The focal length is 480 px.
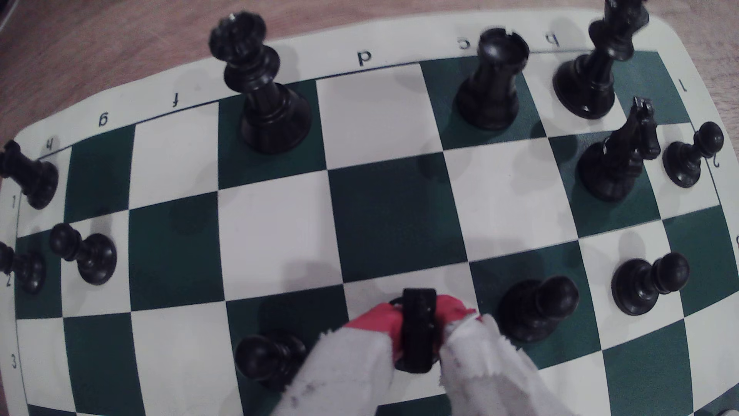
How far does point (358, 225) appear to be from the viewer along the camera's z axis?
0.143m

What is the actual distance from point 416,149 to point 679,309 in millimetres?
108

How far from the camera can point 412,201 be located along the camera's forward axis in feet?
0.475

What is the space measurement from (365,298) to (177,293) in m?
0.061

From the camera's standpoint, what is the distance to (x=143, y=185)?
0.488ft

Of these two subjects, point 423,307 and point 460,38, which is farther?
point 460,38

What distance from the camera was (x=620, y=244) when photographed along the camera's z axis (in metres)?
0.139

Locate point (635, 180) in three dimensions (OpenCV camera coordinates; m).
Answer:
(0.082, -0.012, 0.138)

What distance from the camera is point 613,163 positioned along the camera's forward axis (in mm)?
130

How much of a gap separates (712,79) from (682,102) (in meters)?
0.036

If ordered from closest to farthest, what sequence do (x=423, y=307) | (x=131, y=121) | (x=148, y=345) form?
(x=423, y=307) → (x=148, y=345) → (x=131, y=121)

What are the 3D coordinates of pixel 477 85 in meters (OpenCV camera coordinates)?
(0.028, -0.041, 0.142)

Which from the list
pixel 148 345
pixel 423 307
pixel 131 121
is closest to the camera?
pixel 423 307

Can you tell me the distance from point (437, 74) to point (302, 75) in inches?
1.88

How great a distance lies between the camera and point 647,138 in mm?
112

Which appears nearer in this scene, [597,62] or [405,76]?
[597,62]

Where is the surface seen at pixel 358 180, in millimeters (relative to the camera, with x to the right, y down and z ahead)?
(-9, -12, 147)

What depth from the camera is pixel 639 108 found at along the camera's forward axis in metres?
0.113

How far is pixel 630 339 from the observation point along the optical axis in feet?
0.425

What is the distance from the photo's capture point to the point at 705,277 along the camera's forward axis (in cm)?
13.4

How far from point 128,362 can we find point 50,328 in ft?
0.146

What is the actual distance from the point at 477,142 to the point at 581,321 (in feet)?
0.219

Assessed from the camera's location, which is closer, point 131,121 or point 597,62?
point 597,62
